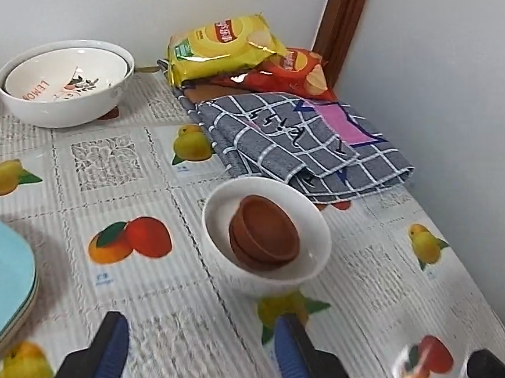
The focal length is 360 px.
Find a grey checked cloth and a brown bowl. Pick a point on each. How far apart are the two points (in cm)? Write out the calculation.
Grey checked cloth: at (325, 150), depth: about 45.5 cm
Brown bowl: at (264, 231), depth: about 32.2 cm
Gap in the image plane: about 15.5 cm
Depth gap = 45.5 - 32.2 = 13.3 cm
Distance = sqrt(gap in the image plane^2 + depth gap^2) = sqrt(15.5^2 + 13.3^2) = 20.4 cm
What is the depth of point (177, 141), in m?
0.451
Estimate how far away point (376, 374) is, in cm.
29.9
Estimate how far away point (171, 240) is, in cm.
36.1
